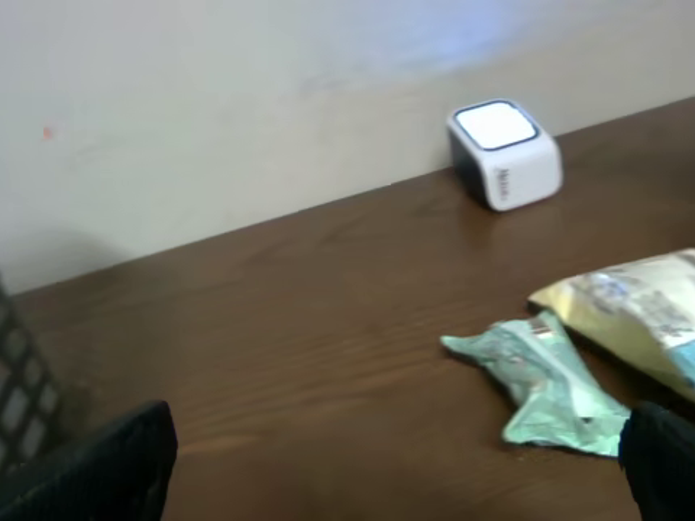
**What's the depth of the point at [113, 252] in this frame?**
23.2 in or so.

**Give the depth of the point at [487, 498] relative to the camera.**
Around 9.4 in.

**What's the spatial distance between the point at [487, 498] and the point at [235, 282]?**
About 13.0 in, straight-line.

